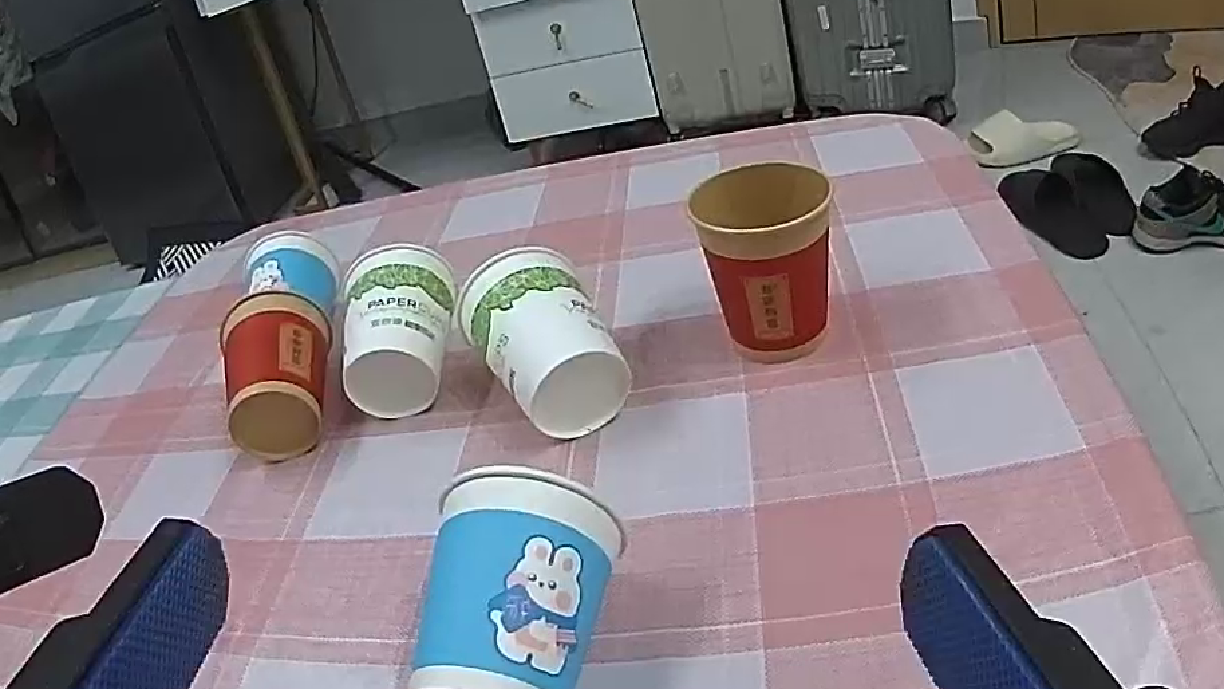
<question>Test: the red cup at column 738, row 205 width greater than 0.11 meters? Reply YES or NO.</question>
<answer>NO</answer>
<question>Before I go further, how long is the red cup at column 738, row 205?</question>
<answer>0.101 meters</answer>
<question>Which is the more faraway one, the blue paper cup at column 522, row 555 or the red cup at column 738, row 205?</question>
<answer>the red cup</answer>
